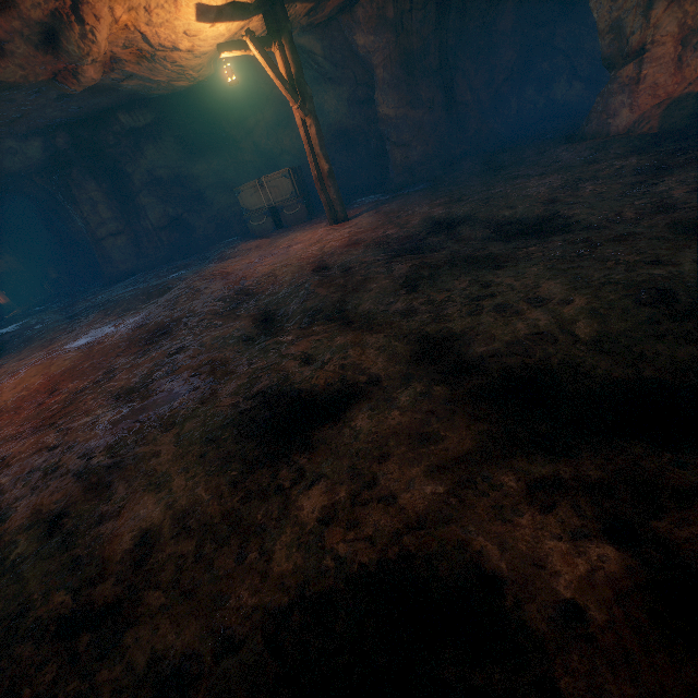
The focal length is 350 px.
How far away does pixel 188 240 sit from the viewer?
14992 mm

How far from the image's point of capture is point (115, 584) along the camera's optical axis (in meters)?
1.80

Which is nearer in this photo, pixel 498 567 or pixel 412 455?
pixel 498 567

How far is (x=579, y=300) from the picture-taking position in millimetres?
2664

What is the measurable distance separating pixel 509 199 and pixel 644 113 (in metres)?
4.02

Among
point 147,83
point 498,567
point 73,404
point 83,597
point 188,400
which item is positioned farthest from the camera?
point 147,83

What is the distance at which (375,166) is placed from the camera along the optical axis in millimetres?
13812

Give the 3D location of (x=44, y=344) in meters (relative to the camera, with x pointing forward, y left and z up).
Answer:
(7.59, 6.63, 0.11)

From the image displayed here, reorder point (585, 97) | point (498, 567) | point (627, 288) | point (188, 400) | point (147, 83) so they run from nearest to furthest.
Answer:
point (498, 567) → point (627, 288) → point (188, 400) → point (147, 83) → point (585, 97)

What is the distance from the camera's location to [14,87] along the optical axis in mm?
7793

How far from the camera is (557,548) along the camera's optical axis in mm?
1268

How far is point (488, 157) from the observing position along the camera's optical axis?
1018 centimetres

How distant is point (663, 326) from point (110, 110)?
613 inches

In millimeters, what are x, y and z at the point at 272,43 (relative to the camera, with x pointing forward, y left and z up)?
(7648, 1685, 6704)

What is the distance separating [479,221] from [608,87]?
5.31 meters

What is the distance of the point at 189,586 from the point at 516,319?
273 centimetres

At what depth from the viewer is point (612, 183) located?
5.09m

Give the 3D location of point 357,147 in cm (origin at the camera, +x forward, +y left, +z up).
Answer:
(1395, -33, 804)

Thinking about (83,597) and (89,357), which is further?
(89,357)

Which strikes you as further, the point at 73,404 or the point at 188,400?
the point at 73,404

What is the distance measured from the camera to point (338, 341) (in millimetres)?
3480

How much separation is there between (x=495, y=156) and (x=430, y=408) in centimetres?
1041

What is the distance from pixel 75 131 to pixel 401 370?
15210mm
